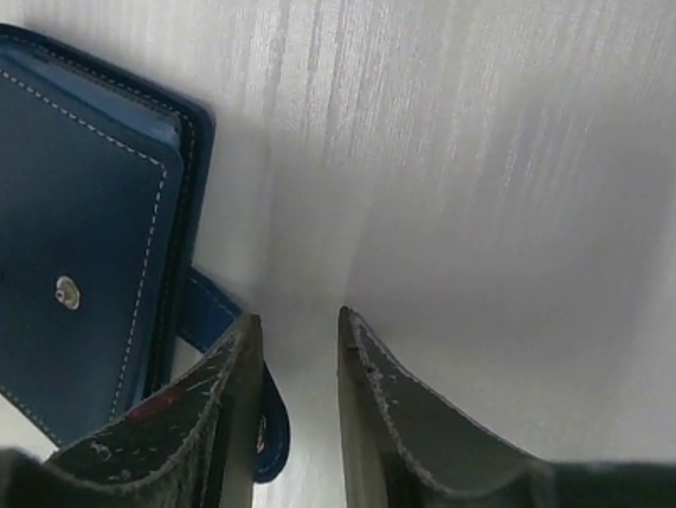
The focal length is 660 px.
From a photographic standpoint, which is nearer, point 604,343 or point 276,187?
point 604,343

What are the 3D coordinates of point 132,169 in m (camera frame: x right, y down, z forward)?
(-0.046, -0.019, 0.147)

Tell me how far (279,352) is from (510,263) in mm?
64

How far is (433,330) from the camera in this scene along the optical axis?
14.1 cm

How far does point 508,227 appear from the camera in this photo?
0.126 meters

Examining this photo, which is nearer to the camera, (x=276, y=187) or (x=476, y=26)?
(x=476, y=26)

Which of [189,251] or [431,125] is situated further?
[189,251]

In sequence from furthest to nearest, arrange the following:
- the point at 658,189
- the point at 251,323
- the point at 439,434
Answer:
the point at 251,323 > the point at 658,189 > the point at 439,434

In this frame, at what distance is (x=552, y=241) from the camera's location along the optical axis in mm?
123

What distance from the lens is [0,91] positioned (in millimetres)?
162

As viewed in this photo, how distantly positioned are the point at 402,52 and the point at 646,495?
105mm

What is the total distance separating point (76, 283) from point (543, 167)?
0.117 meters

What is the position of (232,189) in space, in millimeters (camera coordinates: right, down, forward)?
(-25, -15, 156)

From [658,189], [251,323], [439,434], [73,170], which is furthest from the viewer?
[73,170]

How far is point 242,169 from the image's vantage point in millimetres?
152

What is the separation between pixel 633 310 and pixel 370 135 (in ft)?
0.195

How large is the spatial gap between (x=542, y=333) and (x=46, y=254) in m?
0.124

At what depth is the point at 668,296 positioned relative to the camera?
0.382 feet

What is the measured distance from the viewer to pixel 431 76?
12.5cm

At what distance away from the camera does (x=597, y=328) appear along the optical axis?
0.124 m

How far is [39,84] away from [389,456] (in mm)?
127

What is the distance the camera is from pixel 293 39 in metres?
0.136

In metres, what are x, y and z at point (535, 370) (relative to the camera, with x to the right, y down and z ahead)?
(0.039, 0.023, 0.133)
